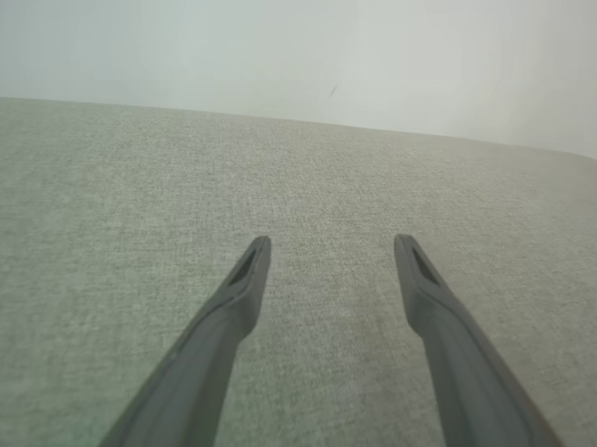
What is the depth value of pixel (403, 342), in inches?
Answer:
Roughly 4.1 inches from the viewpoint.
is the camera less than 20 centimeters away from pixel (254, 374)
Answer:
yes
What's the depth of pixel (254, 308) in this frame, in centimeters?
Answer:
Around 8.7 centimeters.
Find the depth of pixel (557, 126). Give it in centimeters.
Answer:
It's about 60.3 centimeters away.
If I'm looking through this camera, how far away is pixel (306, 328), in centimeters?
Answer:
10.4 centimeters.
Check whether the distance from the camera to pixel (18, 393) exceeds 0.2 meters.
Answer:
no
